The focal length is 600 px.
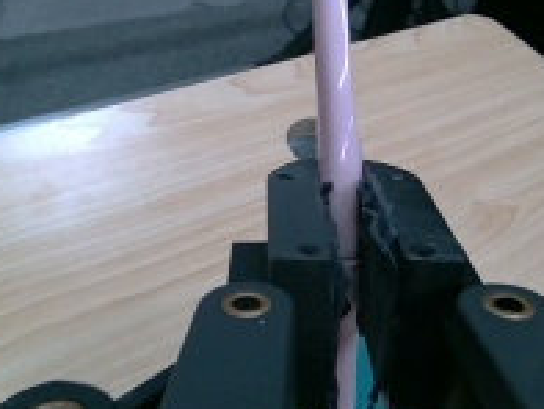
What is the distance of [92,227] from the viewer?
1.051 ft

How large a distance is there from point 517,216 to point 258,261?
1.107 ft

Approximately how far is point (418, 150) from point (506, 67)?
16.0 cm

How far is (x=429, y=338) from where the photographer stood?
81mm

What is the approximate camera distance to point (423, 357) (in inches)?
3.20

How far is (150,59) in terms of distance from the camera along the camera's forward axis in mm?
1460

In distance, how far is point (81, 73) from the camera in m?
1.376

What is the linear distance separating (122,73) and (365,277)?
1.397 m

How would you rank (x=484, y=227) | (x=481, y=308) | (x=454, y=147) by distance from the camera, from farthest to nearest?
(x=454, y=147) → (x=484, y=227) → (x=481, y=308)

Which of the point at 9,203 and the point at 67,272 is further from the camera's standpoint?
the point at 9,203

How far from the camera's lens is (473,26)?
54.6cm

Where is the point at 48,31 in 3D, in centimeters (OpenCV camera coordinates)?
(-54.0, -41.7, 145.0)

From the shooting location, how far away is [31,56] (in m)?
1.379

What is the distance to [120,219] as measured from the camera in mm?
327

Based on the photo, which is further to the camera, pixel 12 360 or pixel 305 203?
pixel 12 360

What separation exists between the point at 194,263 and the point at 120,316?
0.159 feet

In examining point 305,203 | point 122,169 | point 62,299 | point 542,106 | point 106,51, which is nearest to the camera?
point 305,203

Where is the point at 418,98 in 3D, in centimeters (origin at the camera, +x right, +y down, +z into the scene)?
(11.1, -8.1, 45.3)

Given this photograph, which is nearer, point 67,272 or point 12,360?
point 12,360

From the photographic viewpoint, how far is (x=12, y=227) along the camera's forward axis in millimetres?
311

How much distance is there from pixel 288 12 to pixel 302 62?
1343mm

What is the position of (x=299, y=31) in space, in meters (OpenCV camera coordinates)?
(0.077, -0.481, 1.668)

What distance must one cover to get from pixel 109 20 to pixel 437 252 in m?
1.583
